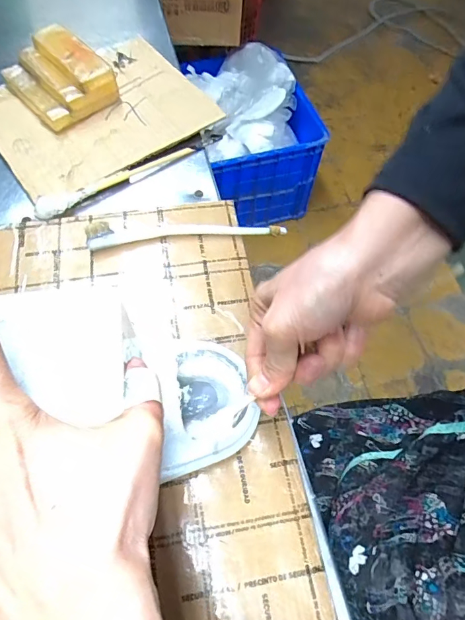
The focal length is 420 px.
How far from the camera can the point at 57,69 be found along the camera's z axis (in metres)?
0.415

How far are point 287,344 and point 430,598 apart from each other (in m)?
0.225

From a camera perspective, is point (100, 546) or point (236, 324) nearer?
point (100, 546)

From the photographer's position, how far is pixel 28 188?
39.0cm

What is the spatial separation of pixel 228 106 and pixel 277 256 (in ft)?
1.489

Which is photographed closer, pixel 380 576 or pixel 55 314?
pixel 55 314

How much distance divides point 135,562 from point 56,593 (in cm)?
2.7

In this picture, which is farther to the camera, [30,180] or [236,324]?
[30,180]

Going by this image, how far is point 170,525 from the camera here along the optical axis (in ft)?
0.874

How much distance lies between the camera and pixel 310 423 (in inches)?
16.06

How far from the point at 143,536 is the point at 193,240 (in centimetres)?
25.1

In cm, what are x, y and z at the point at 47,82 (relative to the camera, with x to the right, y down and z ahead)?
(-18.5, -22.9, 41.8)

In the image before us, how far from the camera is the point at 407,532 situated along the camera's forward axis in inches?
13.27

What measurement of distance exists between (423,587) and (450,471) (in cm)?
9.1

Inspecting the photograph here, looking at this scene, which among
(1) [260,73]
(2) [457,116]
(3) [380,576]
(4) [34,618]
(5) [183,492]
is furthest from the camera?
(1) [260,73]

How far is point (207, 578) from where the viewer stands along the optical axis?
254mm

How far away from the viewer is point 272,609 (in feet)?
0.817

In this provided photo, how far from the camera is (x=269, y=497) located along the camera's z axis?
0.907 feet

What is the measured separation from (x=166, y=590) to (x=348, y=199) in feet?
4.496

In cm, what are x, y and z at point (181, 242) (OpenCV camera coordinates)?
(-4.4, -5.9, 36.4)

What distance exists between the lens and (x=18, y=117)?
41.8 cm

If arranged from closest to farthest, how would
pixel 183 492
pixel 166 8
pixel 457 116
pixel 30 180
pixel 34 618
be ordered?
pixel 34 618
pixel 457 116
pixel 183 492
pixel 30 180
pixel 166 8

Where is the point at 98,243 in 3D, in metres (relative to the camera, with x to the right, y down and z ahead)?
(-0.112, -0.056, 0.348)
